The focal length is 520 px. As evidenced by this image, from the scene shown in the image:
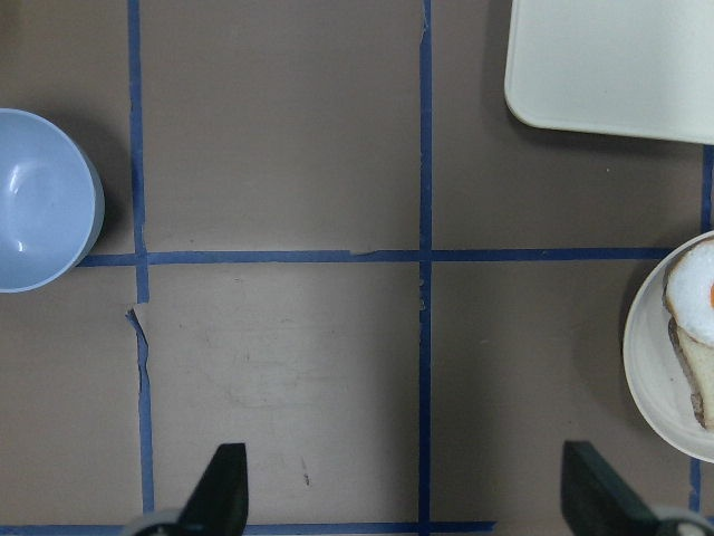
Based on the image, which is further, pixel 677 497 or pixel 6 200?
pixel 677 497

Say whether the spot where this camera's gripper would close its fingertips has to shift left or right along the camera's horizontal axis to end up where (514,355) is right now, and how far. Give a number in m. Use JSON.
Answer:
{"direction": "right", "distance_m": 0.121}

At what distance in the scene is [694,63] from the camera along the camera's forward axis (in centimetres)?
43.0

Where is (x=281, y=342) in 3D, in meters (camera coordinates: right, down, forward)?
(-0.067, 0.062, 0.442)

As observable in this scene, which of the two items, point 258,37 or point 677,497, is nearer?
point 258,37

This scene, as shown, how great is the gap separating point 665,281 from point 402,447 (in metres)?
0.261

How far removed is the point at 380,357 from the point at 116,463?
246 millimetres

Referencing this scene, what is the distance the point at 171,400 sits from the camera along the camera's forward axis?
0.444m

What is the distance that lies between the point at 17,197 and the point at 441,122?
13.98 inches

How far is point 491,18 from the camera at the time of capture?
42.7 centimetres

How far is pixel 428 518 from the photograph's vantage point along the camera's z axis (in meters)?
0.454

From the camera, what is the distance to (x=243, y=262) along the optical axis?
0.437 metres

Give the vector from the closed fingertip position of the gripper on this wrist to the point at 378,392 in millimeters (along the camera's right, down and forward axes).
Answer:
(4, 48, 286)

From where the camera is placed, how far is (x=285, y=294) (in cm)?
43.9

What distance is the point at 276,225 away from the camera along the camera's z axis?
0.435 meters

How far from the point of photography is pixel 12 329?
438 millimetres

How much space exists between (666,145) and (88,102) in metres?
0.484

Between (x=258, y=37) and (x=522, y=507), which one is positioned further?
(x=522, y=507)

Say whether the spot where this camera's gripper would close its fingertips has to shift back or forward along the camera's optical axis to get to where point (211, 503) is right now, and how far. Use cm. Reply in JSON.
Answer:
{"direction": "back", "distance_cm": 4.5}

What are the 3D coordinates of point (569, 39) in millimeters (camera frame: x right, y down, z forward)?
(173, -190, 427)

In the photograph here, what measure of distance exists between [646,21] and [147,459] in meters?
0.560

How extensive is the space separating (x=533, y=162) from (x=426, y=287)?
5.44 inches

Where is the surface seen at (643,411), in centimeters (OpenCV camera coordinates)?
(23.0, 11.5, 42.0)

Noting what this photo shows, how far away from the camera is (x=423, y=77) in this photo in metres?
0.429

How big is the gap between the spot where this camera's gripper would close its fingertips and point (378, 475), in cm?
31.5
